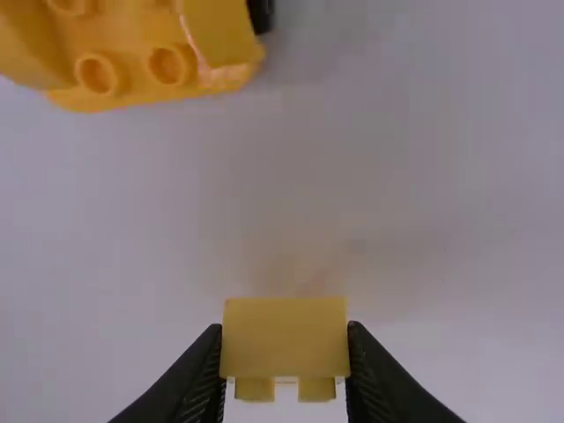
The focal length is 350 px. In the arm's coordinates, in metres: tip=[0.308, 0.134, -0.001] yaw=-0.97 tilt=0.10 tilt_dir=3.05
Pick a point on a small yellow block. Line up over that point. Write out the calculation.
Small yellow block: at (284, 353)
Going straight down, the gripper lands at: (285, 342)
Error right in the picture ≈ 0.001 m
Error up in the picture ≈ 0.004 m
Picture right, in the arm's axes = (cos(yaw), sin(yaw)) = (cos(-0.97), sin(-0.97)) = (0.565, -0.825)
Picture up, in the arm's axes = (-sin(yaw), cos(yaw)) = (0.825, 0.565)
Move = error right × picture right + error up × picture up = 0.001 × (0.565, -0.825) + 0.004 × (0.825, 0.565) = (0.004, 0.001) m
Target = tip + move = (0.308, 0.134) + (0.004, 0.001) = (0.312, 0.135) m
Distance to move = √(0.004² + 0.001²) = 0.004 m
Lined up before the move (within 0.02 m)? 0.004 < 0.02, so yes
